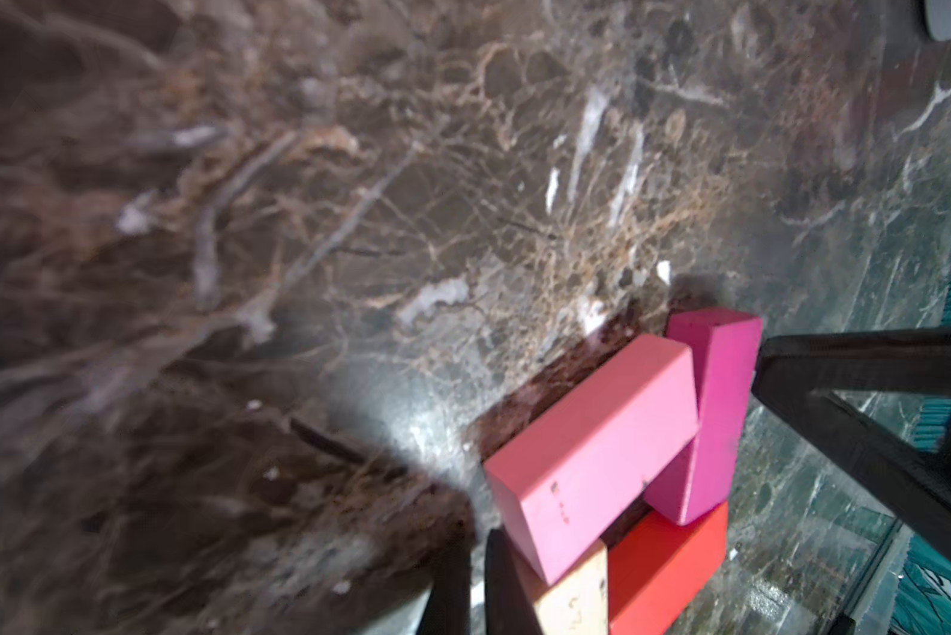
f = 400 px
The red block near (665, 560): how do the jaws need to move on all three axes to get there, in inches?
2.4 to the right, 1.2 down and 0.7 forward
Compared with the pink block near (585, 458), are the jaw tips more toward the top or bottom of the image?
bottom
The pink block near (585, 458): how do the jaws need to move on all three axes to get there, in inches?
1.0 to the right, 0.9 up and 0.2 forward
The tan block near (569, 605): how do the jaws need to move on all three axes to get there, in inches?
0.9 to the right, 0.6 down and 0.1 back
